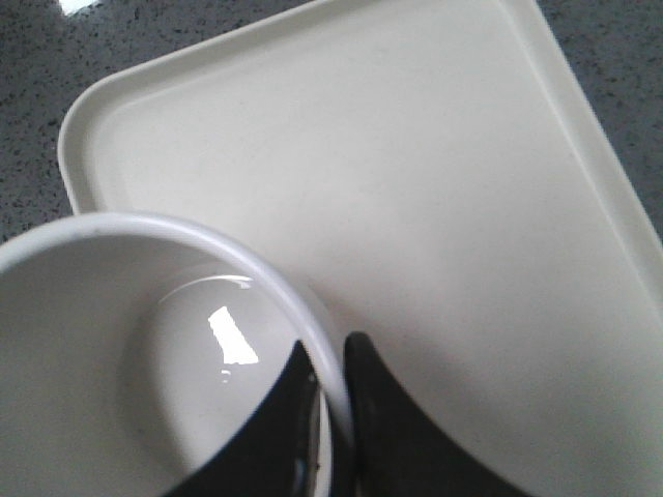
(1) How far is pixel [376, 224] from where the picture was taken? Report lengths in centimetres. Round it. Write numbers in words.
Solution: twenty-three centimetres
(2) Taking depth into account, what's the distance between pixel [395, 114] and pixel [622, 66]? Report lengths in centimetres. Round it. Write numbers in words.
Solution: eleven centimetres
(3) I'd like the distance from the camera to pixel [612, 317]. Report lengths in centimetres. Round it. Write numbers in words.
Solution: twenty-one centimetres
